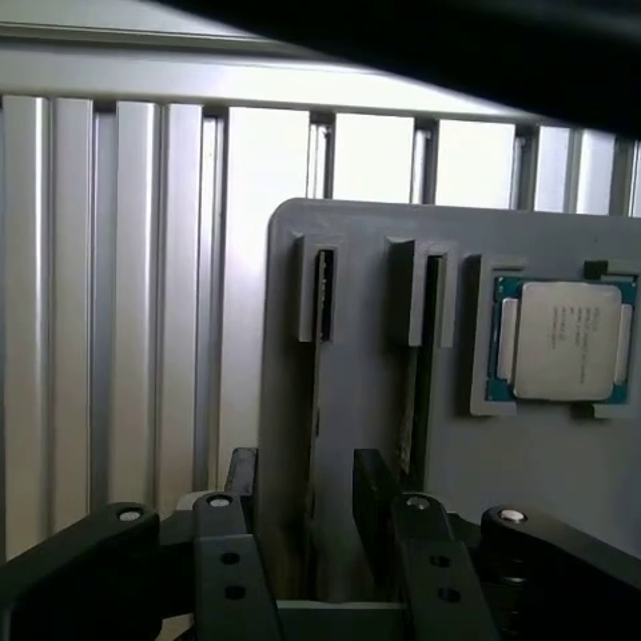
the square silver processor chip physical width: 0.038 metres
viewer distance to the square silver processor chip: 0.186 metres
